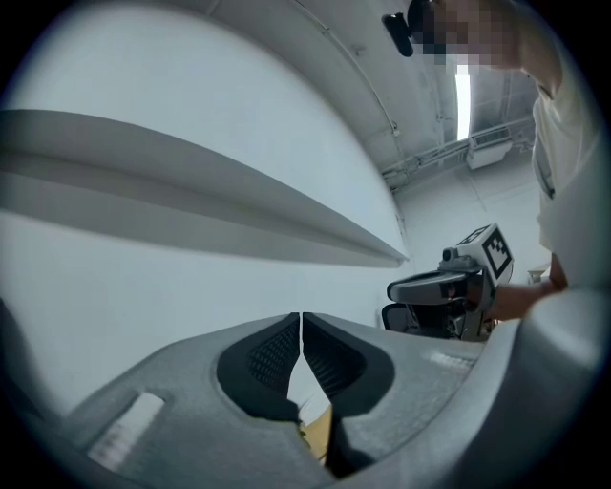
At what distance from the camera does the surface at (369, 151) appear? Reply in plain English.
Seen from the camera, the surface at (369, 151) lies at a depth of 2001 millimeters.
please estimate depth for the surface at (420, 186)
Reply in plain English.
The depth of the surface at (420, 186) is 2546 millimeters.
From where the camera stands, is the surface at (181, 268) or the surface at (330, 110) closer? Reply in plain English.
Measured from the camera, the closer of the surface at (181, 268) and the surface at (330, 110) is the surface at (181, 268).
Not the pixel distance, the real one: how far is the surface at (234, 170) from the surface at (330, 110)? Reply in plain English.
Measured point to point, the surface at (234, 170) and the surface at (330, 110) are 1569 millimeters apart.
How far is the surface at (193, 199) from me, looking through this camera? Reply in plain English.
Seen from the camera, the surface at (193, 199) lies at a depth of 323 millimeters.
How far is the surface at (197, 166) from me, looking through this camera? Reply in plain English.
The distance between the camera and the surface at (197, 166) comes out to 248 millimeters.
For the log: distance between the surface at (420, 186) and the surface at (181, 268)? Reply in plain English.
Going straight from the surface at (420, 186) to the surface at (181, 268) covers 3851 millimeters.
